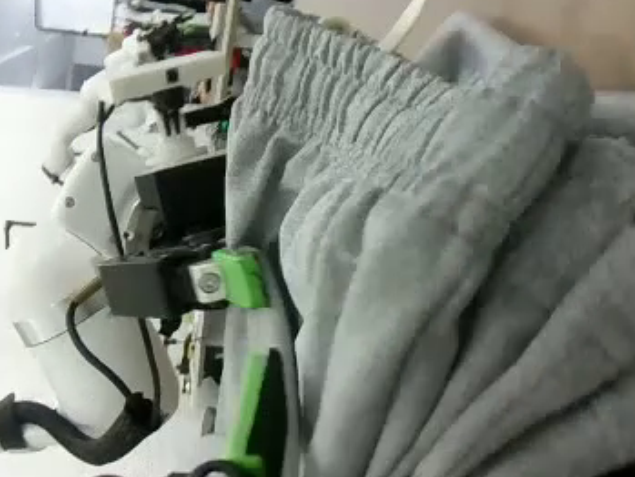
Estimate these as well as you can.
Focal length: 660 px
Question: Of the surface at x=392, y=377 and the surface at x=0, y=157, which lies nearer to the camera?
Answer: surface at x=392, y=377

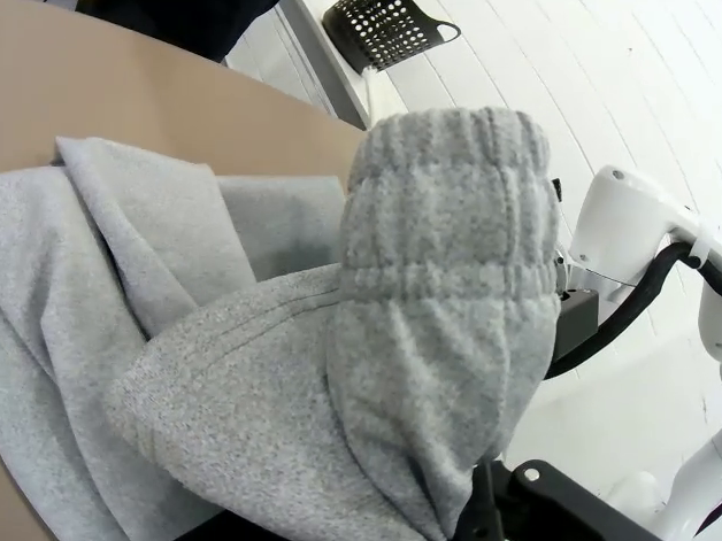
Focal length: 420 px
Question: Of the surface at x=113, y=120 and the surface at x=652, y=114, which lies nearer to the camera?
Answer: surface at x=113, y=120

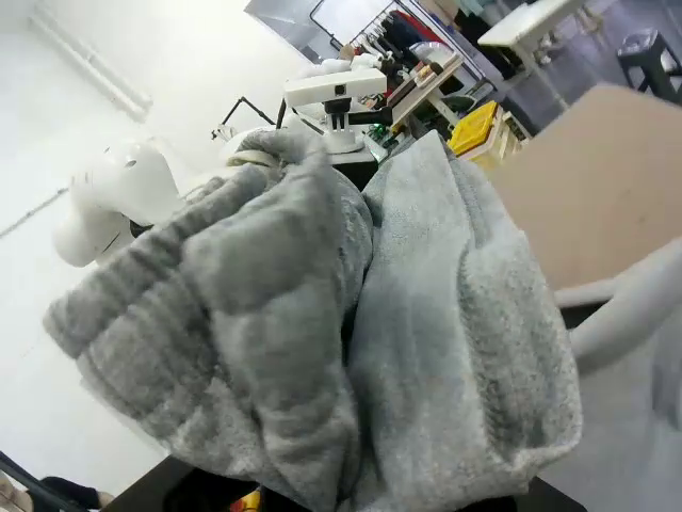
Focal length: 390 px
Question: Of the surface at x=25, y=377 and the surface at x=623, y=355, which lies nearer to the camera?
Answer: surface at x=623, y=355

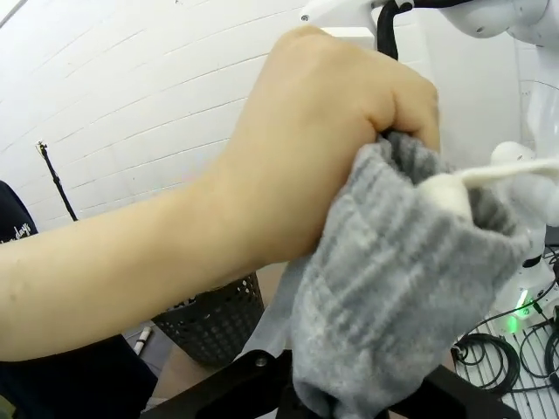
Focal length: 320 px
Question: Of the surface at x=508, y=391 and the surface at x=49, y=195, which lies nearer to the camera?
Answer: surface at x=508, y=391

